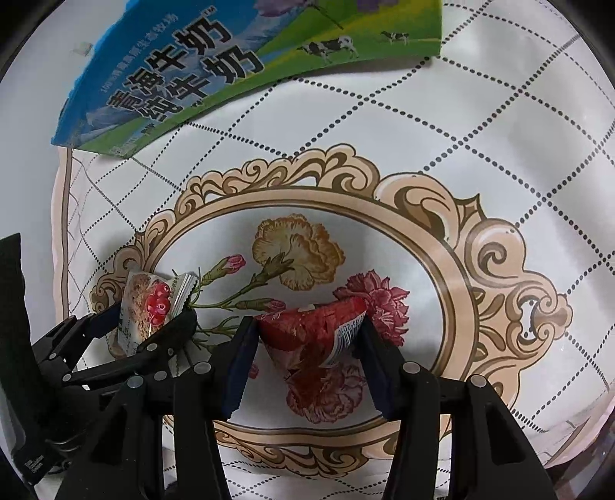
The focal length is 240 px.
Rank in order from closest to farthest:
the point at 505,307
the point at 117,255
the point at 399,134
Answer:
1. the point at 505,307
2. the point at 399,134
3. the point at 117,255

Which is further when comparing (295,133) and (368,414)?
(295,133)

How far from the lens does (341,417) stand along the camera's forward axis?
105mm

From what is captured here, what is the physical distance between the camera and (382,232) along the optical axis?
0.119 meters

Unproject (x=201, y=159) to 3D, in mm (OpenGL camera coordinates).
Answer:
(-82, 79, -162)

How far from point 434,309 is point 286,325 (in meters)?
0.072

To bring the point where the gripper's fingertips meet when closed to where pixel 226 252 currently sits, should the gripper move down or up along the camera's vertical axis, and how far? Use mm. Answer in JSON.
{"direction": "up", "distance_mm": 41}

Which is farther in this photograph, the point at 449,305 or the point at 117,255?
the point at 117,255

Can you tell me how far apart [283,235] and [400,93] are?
11.5cm

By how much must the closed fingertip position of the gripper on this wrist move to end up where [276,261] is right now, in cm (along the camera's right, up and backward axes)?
(-1.8, 3.5, -0.6)

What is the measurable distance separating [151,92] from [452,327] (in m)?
0.236

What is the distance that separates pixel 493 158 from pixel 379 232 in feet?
0.273

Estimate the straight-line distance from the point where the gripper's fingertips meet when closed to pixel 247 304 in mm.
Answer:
38

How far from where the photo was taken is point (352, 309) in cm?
9.8

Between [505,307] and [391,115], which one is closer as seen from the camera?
[505,307]

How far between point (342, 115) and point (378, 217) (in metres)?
0.068

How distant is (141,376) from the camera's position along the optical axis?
0.201 feet

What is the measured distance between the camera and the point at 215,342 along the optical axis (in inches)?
5.44

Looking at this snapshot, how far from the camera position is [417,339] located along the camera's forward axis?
103 mm

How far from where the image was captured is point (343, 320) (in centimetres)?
9.4

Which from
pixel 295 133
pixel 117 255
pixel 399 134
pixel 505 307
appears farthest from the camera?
pixel 117 255

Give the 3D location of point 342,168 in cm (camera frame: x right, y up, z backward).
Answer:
(2.1, 5.2, -12.7)

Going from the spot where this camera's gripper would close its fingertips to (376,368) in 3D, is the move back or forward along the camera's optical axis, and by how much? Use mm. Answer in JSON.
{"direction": "back", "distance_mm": 53}

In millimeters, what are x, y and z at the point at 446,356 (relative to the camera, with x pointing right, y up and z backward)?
(70, -48, -95)

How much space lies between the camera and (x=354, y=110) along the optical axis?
0.122 meters

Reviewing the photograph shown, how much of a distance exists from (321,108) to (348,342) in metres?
0.135

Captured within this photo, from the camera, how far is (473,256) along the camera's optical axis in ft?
0.326
